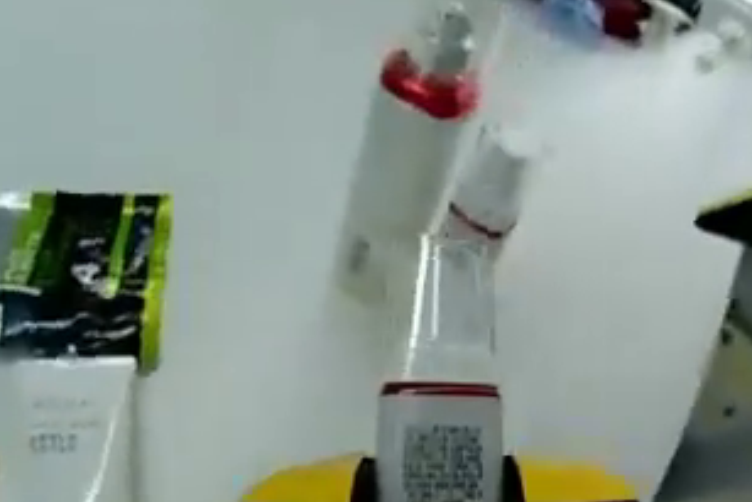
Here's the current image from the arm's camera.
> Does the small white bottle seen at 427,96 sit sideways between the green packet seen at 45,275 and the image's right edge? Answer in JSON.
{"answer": "yes"}
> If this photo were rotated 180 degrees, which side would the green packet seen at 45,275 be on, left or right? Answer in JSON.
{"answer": "right"}
